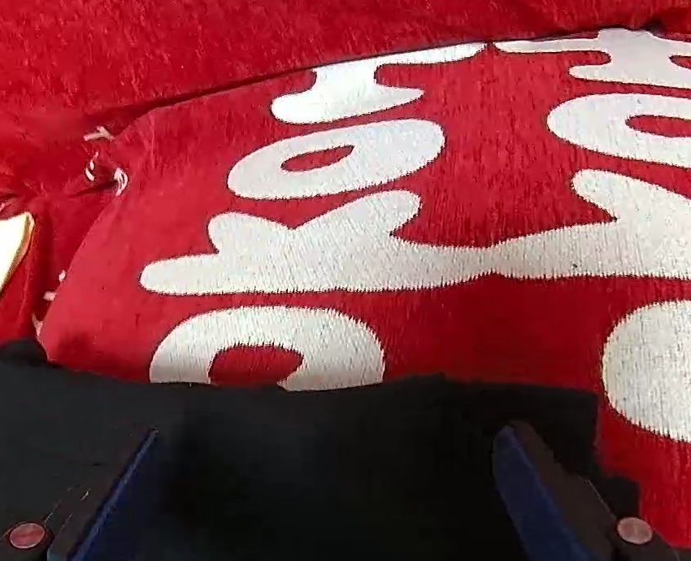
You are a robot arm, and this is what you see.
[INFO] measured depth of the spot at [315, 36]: 295 millimeters.
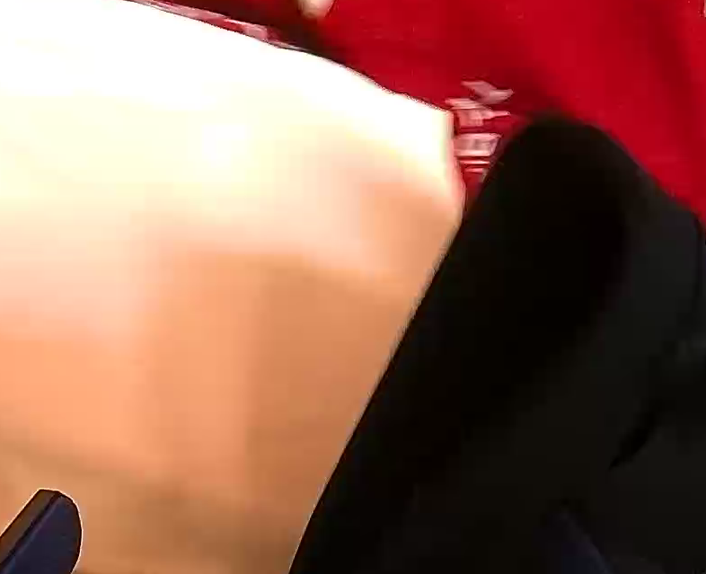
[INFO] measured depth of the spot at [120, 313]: 176 millimeters.
